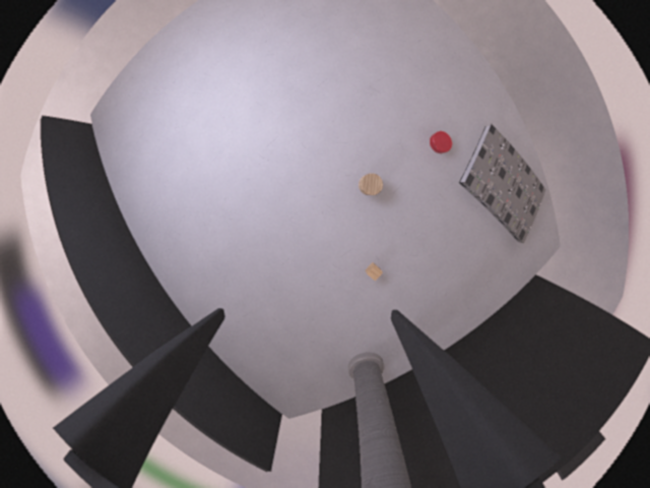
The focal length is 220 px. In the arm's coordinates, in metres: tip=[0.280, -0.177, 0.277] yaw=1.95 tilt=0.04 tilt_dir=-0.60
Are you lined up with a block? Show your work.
Block: pixel (374, 271)
Spot straight below the gripper: (321, 232)
Offset right in the image ≈ 0.102 m
Offset up in the image ≈ -0.073 m
Image right, in the arm's axes = (cos(yaw), sin(yaw)) = (cos(1.95), sin(1.95)) = (-0.370, 0.929)
Image up, in the arm's axes = (-sin(yaw), cos(yaw)) = (-0.929, -0.370)
Move = offset right * image right + offset up * image up = 0.102 * (-0.370, 0.929) + (-0.073) * (-0.929, -0.370) = (0.030, 0.122) m
New position = tip + move = (0.280, -0.177) + (0.030, 0.122) = (0.310, -0.055) m
Distance to move = sqrt(0.030^2 + 0.122^2) = 0.126 m
Lined up (within 0.02 m)? 0.126 >= 0.02, so no
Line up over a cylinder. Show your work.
Cylinder: pixel (371, 184)
Spot straight below the gripper: (321, 232)
Offset right in the image ≈ 0.088 m
Offset up in the image ≈ 0.091 m
Image right, in the arm's axes = (cos(yaw), sin(yaw)) = (cos(1.95), sin(1.95)) = (-0.370, 0.929)
Image up, in the arm's axes = (-sin(yaw), cos(yaw)) = (-0.929, -0.370)
Move = offset right * image right + offset up * image up = 0.088 * (-0.370, 0.929) + 0.091 * (-0.929, -0.370) = (-0.117, 0.048) m
New position = tip + move = (0.280, -0.177) + (-0.117, 0.048) = (0.163, -0.129) m
Distance to move = sqrt((-0.117)^2 + 0.048^2) = 0.126 m
Lined up already (within 0.02 m)? 0.126 >= 0.02, so no
